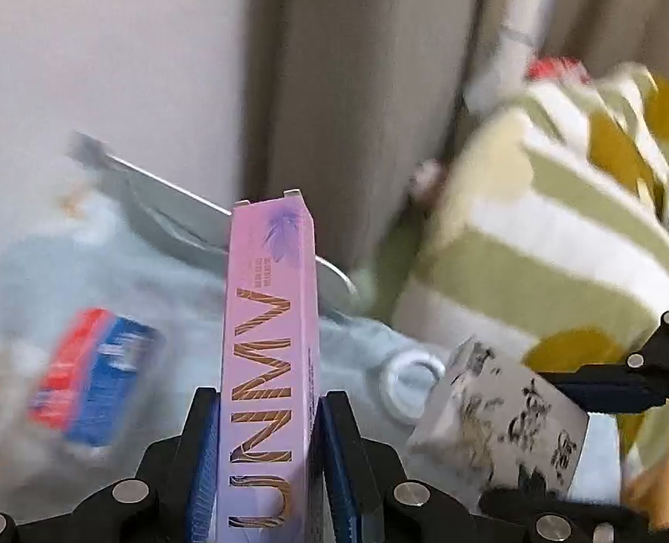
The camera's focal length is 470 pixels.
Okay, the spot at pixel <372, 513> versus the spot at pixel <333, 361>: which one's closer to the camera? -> the spot at pixel <372, 513>
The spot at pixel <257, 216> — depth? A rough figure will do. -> 137 mm
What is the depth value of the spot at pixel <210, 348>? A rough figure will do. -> 250 mm
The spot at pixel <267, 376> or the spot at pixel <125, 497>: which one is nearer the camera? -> the spot at pixel <125, 497>
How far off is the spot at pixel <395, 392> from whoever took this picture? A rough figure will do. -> 252 mm
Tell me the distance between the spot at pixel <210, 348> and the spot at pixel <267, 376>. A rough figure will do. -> 151 mm
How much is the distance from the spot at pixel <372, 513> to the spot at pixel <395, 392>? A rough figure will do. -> 183 mm
